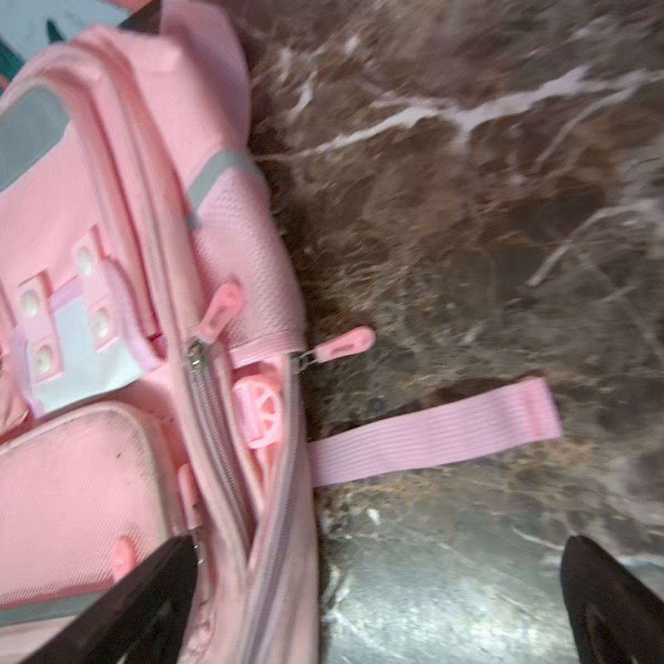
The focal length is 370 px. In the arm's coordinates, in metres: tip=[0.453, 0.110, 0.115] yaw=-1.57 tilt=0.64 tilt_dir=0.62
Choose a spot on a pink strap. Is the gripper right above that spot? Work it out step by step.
Pink strap: pixel (481, 425)
Going straight down, the gripper lands at: (446, 465)
Offset right in the image ≈ 0.017 m
Offset up in the image ≈ 0.018 m
Image right, in the arm's axes = (cos(yaw), sin(yaw)) = (cos(-1.57), sin(-1.57)) = (0.001, -1.000)
Image up, in the arm's axes = (-sin(yaw), cos(yaw)) = (1.000, 0.001)
Move = offset right × image right + offset up × image up = 0.017 × (0.001, -1.000) + 0.018 × (1.000, 0.001) = (0.018, -0.017) m
Target = tip + move = (0.453, 0.110) + (0.018, -0.017) = (0.471, 0.093) m
Distance to move = √(0.018² + (-0.017)²) = 0.025 m
Lined up (within 0.02 m)? 0.025 ≥ 0.02, so no
